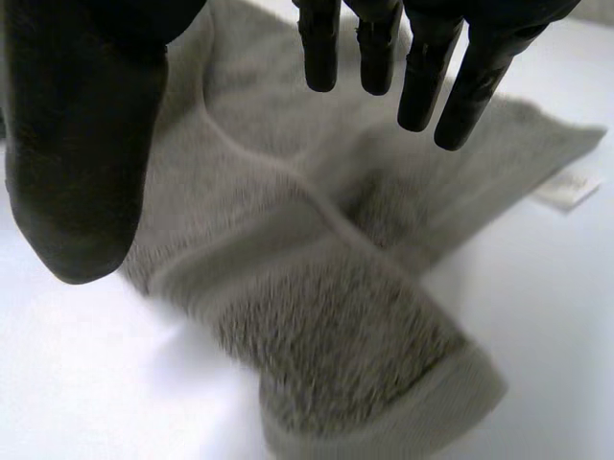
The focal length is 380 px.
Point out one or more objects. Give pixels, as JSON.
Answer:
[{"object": "small white label", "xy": [566, 187]}]

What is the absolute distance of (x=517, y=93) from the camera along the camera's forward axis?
399 millimetres

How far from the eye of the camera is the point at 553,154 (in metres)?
0.332

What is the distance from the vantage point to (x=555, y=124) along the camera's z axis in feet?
1.175

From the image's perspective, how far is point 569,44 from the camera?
478 mm

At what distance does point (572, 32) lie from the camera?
503mm

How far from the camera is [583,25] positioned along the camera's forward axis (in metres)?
0.518

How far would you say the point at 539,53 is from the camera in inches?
18.11
